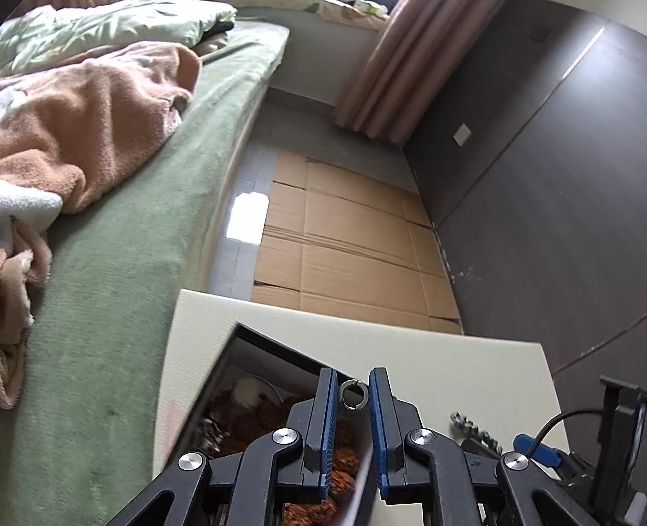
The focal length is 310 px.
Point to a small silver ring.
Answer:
(353,394)

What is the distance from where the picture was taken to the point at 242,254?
0.824 m

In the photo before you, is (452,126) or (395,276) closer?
(395,276)

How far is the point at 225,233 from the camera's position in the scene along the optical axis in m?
0.850

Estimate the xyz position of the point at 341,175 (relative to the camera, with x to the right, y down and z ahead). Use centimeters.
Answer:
(7.2, -36.8, 125.2)

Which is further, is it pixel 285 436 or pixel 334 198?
pixel 334 198

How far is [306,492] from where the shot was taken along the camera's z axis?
0.197 ft

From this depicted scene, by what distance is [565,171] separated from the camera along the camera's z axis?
648mm

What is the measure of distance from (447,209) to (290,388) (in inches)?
45.55

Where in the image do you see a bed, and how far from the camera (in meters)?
[114, 270], 0.207 meters

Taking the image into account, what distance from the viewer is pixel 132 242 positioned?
0.230m

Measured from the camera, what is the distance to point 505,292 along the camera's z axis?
800 mm

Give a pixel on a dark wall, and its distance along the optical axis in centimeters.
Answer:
(598, 200), 53.5 centimeters

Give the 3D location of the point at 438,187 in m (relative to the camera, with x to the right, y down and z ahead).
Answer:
(0.499, -0.343, 1.261)

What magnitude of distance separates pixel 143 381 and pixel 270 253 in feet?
2.298

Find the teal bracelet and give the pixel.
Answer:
(473,433)

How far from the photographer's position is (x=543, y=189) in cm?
72.2

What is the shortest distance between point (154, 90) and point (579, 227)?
91.8 centimetres

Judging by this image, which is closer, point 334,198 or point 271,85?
point 334,198

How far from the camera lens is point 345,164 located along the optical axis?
1.320 m

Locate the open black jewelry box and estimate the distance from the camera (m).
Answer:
[274,350], 0.166 m
